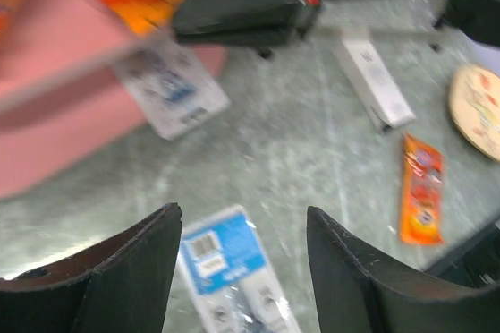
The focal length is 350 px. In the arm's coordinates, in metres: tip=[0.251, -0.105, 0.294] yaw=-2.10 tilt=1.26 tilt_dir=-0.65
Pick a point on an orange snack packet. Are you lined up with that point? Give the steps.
Orange snack packet: pixel (144, 1)
Spot straight below the gripper: (167, 269)
Gap right in the image ≈ -0.057 m
Gap up in the image ≈ 0.155 m
Image right, in the arm's axes = (cos(yaw), sin(yaw)) = (cos(-2.10), sin(-2.10)) = (-0.505, -0.863)
Image up, in the arm's axes = (-sin(yaw), cos(yaw)) = (0.863, -0.505)
Move = gap right × image right + gap up × image up = -0.057 × (-0.505, -0.863) + 0.155 × (0.863, -0.505) = (0.163, -0.029) m
Target = tip + move = (0.251, -0.105) + (0.163, -0.029) = (0.414, -0.134) m
Length of the move = √(0.163² + (-0.029)²) = 0.166 m
Lined up (within 0.02 m)? 0.166 ≥ 0.02, so no
